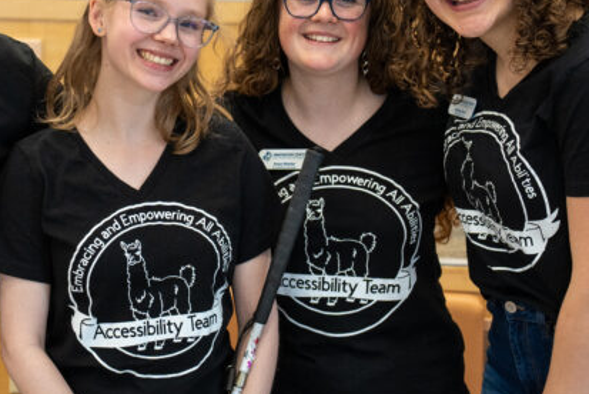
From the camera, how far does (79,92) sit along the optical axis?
4.78 ft

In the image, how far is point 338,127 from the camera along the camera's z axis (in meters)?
1.56

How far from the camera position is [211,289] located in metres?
1.44

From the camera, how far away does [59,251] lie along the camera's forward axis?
1.39 metres

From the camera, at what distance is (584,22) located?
146 cm

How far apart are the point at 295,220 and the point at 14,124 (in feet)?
1.15

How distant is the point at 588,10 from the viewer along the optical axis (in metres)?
1.49

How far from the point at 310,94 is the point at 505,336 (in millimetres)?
379

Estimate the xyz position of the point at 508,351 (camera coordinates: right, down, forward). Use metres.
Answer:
(0.26, 0.19, 1.55)

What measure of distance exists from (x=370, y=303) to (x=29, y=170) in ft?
1.46

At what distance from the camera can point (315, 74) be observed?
5.13 feet

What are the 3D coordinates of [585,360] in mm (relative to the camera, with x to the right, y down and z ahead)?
(319, 180, 1419)

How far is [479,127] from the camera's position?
1.49m

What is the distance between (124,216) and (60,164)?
0.31ft

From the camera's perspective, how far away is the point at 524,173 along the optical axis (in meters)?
1.44

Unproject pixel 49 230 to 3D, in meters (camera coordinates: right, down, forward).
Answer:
(-0.27, 0.04, 1.39)

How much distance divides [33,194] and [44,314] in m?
0.14

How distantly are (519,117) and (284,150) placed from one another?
0.95 feet
